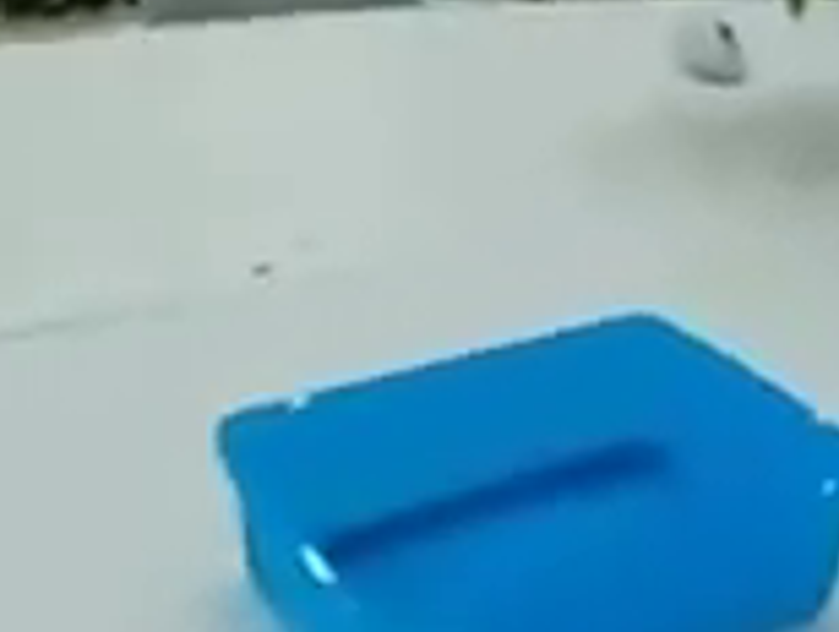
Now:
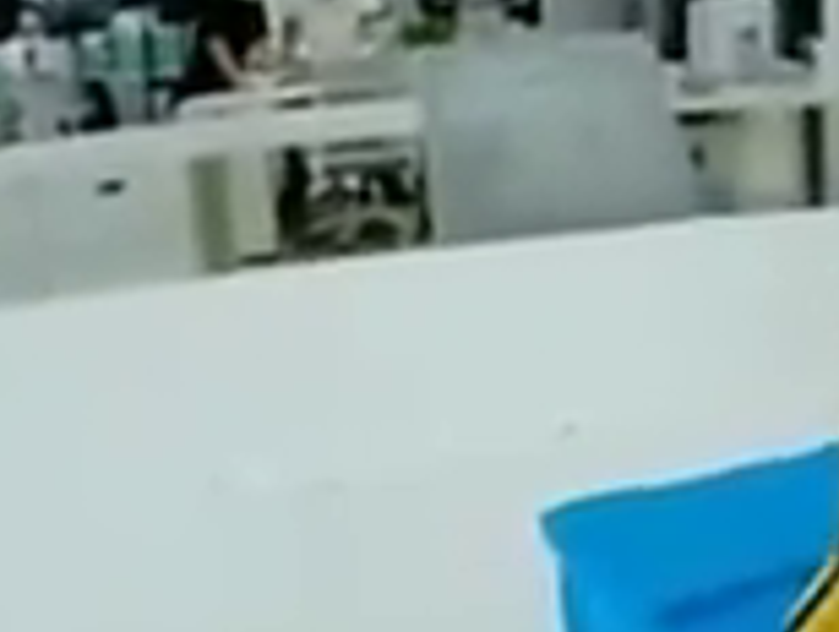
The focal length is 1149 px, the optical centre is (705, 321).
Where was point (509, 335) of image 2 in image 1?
[204, 140]
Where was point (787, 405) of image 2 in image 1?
[500, 239]
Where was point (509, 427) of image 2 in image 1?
[203, 262]
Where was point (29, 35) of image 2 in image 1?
out of view
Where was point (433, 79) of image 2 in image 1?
out of view
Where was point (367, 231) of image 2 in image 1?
out of view
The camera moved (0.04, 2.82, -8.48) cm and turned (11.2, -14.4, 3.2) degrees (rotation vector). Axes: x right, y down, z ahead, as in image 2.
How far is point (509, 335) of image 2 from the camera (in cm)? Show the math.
Match in image 1: (204, 140)
Lens distortion: too large to triangulate
Depth by eye ≈ 85.6 cm
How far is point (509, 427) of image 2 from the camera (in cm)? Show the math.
Match in image 1: (203, 262)
Lens distortion: too large to triangulate
Depth by eye ≈ 66.6 cm
